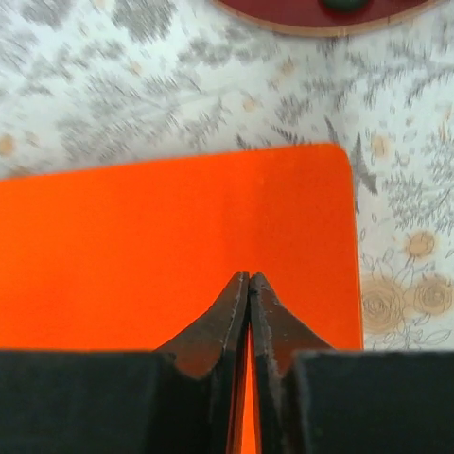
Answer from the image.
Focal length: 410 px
The orange box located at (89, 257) lies to the gripper's left.
Along the gripper's pointing direction, the orange box lies ahead of the fingertips by 88 mm.
